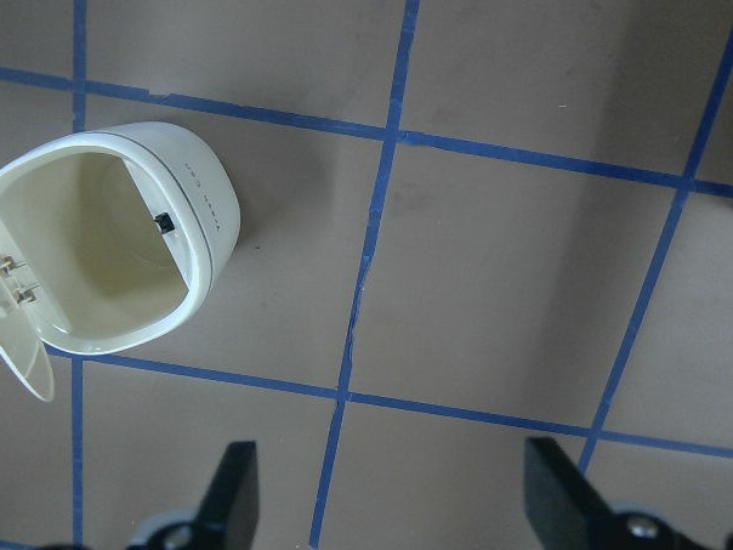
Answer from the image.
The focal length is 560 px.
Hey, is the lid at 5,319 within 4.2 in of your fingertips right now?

No

